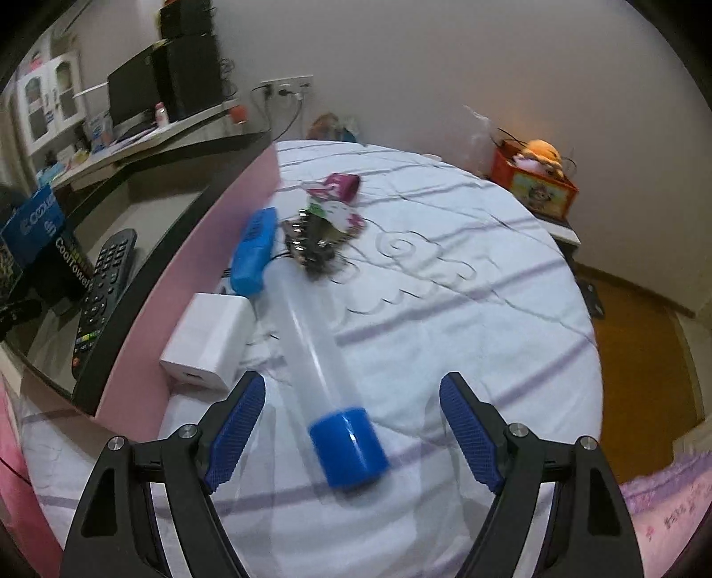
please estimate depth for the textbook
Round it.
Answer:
not in this picture
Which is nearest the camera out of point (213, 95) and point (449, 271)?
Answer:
point (449, 271)
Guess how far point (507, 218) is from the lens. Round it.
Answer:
22cm
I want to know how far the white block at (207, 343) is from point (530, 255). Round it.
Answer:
24cm
